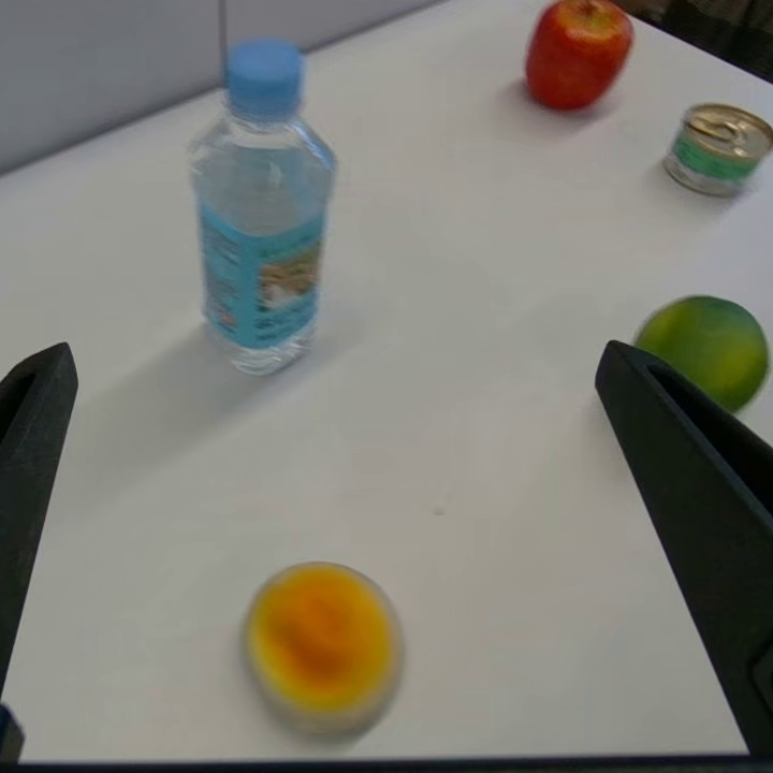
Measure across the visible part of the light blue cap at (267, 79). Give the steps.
Actual size ≈ 3.0 cm
Edges: (227, 79), (301, 79)
Apparent size = 301 − 227 = 74 px
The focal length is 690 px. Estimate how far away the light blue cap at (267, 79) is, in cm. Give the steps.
Distance = focal length × actual size / apparent size = 690 × 3.0 / 74 = 28.0 cm
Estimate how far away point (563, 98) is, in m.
0.576
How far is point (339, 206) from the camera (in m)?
0.495
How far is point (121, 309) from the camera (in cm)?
42.9
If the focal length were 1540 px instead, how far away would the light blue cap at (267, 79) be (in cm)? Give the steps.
Distance = focal length × actual size / apparent size = 1540 × 3.0 / 74 = 62.4 cm
